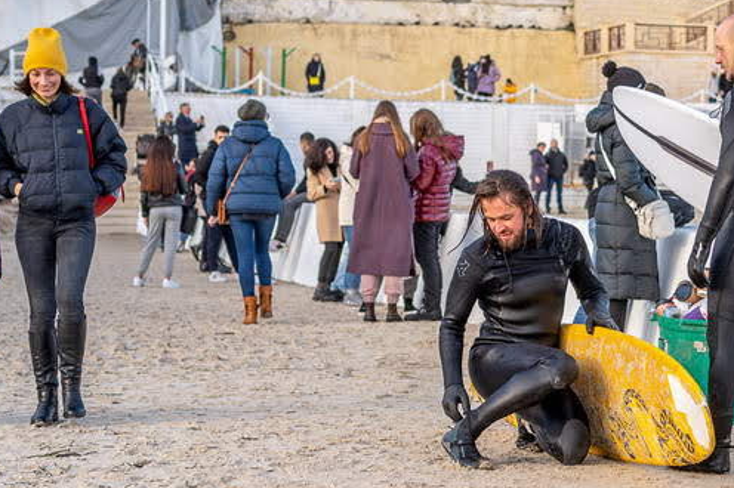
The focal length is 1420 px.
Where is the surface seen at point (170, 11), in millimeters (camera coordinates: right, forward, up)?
(-4880, 35272, 5800)

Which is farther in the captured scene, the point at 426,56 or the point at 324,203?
the point at 426,56

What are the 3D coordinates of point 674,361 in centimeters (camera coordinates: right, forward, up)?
(119, 551, -45)

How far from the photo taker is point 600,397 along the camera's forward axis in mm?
5818

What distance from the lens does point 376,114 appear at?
36.7 ft

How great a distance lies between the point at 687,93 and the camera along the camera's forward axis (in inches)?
1528

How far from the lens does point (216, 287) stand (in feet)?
48.5

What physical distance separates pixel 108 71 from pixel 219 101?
16.4ft

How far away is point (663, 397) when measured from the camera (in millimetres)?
5509

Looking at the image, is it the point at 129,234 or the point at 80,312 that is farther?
the point at 129,234

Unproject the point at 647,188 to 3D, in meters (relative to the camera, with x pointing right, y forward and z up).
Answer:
(1.53, 7.75, 0.30)

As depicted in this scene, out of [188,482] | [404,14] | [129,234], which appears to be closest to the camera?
[188,482]

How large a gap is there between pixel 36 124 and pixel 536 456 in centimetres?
283

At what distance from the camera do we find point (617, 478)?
559 cm

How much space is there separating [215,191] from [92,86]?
19043 millimetres

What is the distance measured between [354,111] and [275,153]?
21500 millimetres

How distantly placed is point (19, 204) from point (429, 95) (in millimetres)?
35075

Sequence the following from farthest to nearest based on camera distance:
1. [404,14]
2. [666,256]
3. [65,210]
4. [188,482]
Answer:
[404,14] → [666,256] → [65,210] → [188,482]

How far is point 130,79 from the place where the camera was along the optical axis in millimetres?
31044

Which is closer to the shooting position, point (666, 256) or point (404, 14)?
point (666, 256)

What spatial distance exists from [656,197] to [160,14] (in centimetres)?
2821

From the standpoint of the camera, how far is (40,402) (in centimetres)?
686

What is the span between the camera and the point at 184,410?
7.34m
